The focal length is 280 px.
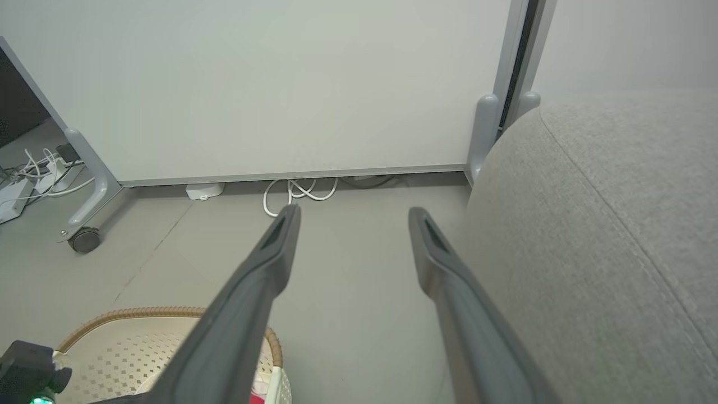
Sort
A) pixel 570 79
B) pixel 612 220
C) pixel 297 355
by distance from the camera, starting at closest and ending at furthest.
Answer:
pixel 612 220, pixel 297 355, pixel 570 79

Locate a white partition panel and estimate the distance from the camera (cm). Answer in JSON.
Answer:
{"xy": [252, 85], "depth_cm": 54.0}

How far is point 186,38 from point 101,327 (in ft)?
1.59

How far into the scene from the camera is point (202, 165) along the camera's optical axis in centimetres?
68.2

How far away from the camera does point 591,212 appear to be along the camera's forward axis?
174 mm

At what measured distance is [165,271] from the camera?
0.58m

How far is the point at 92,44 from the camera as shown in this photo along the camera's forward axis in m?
0.50

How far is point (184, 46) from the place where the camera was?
49.6 cm

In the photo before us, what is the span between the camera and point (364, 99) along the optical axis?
548 millimetres

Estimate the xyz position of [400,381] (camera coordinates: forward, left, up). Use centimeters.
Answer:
(39.4, -6.4, -26.7)

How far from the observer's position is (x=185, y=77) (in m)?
0.54

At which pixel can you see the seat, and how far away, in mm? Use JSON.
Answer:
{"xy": [606, 224], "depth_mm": 163}

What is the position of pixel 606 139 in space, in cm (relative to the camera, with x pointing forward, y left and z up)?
(20.4, -19.4, 4.6)

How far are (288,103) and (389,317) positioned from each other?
45.6 centimetres

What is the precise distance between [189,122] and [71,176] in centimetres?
74.0

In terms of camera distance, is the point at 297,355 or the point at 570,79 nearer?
the point at 297,355

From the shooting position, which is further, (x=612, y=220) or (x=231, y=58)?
(x=231, y=58)

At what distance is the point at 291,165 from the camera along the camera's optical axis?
668 mm

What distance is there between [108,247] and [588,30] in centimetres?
111.0
